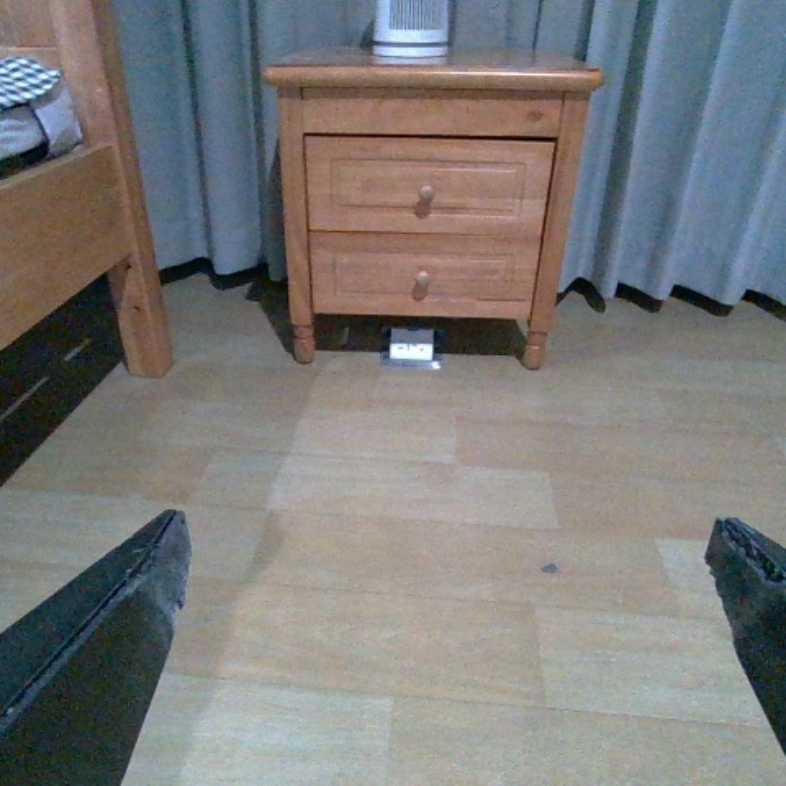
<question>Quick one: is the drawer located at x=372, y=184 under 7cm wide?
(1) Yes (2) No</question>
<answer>2</answer>
